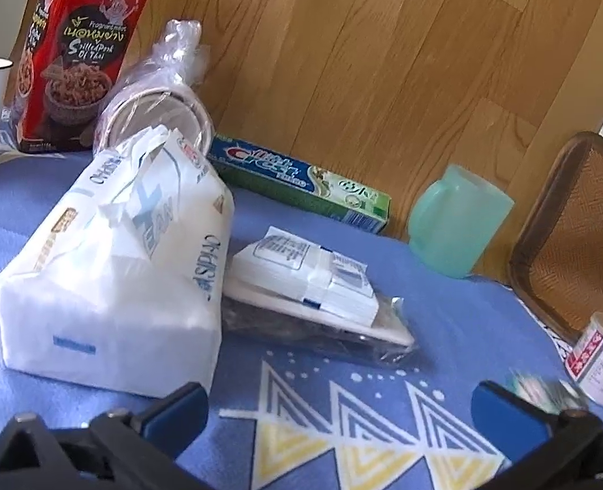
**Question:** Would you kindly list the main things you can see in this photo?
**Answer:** I can see a white tissue pack, a red and black food package, a toothpaste box, a green mug, a small white packet on a plastic-wrapped item, a brown woven-looking object and a patterned blue cloth.

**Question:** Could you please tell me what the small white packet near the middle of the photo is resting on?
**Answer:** A flat, plastic-wrapped item

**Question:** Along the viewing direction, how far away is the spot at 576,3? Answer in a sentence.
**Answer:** From where the picture was taken, the spot at 576,3 is about 37 centimetres away.

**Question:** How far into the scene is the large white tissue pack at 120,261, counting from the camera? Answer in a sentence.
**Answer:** The camera sees the large white tissue pack at 120,261 at a depth of 13 centimetres.

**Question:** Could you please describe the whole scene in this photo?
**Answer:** Several household items sit on a blue cloth with white and yellow triangle patterns, in front of a wood-grain surface. They include a large white soft pack, a toothpaste box, a translucent green mug and a red and black food package. Two dark gripper fingers with blue pads reach in from the bottom edge.

